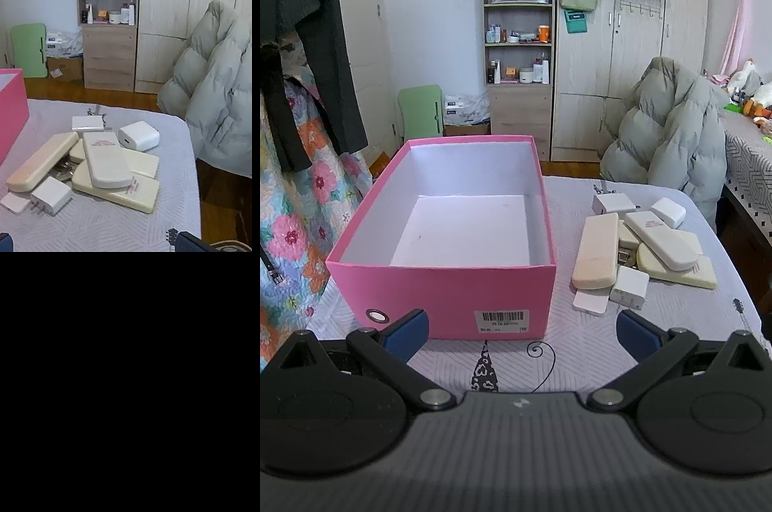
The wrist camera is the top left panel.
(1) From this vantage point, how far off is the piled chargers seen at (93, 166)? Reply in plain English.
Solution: 34.8 cm, roughly.
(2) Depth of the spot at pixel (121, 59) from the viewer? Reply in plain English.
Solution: Around 218.2 cm.
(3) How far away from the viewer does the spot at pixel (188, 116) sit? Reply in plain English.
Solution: The camera is 91.6 cm from the spot at pixel (188, 116).
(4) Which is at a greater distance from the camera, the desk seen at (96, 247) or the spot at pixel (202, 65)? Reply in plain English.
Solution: Probably the spot at pixel (202, 65).
